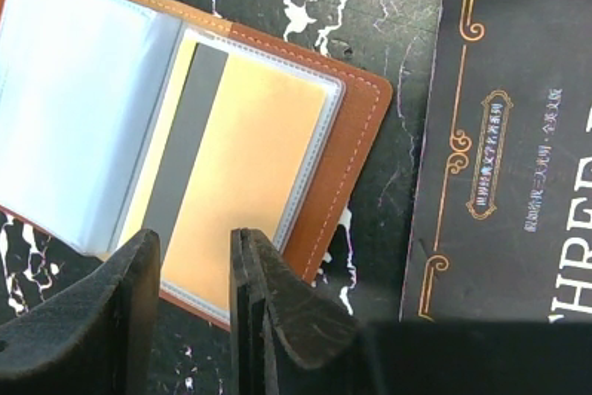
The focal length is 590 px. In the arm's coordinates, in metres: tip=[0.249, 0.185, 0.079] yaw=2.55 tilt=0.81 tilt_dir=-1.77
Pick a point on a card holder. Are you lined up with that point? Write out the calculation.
Card holder: at (73, 40)
Spot straight below the gripper: (255, 201)
Error right in the picture ≈ -0.068 m
Error up in the picture ≈ 0.054 m
Picture right, in the arm's axes = (cos(yaw), sin(yaw)) = (cos(2.55), sin(2.55)) = (-0.830, 0.558)
Picture up, in the arm's axes = (-sin(yaw), cos(yaw)) = (-0.558, -0.830)
Move = error right · picture right + error up · picture up = -0.068 · (-0.830, 0.558) + 0.054 · (-0.558, -0.830) = (0.026, -0.083) m
New position = tip + move = (0.249, 0.185) + (0.026, -0.083) = (0.275, 0.102) m
Length of the move = √(0.026² + (-0.083)²) = 0.087 m
Lined up (within 0.02 m)? 0.087 ≥ 0.02, so no
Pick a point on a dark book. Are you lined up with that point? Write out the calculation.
Dark book: at (558, 196)
Spot straight below the gripper: (255, 201)
Error right in the picture ≈ 0.092 m
Error up in the picture ≈ 0.008 m
Picture right, in the arm's axes = (cos(yaw), sin(yaw)) = (cos(2.55), sin(2.55)) = (-0.830, 0.558)
Picture up, in the arm's axes = (-sin(yaw), cos(yaw)) = (-0.558, -0.830)
Move = error right · picture right + error up · picture up = 0.092 · (-0.830, 0.558) + 0.008 · (-0.558, -0.830) = (-0.081, 0.045) m
New position = tip + move = (0.249, 0.185) + (-0.081, 0.045) = (0.168, 0.230) m
Length of the move = √((-0.081)² + 0.045²) = 0.093 m
Lined up (within 0.02 m)? 0.093 ≥ 0.02, so no
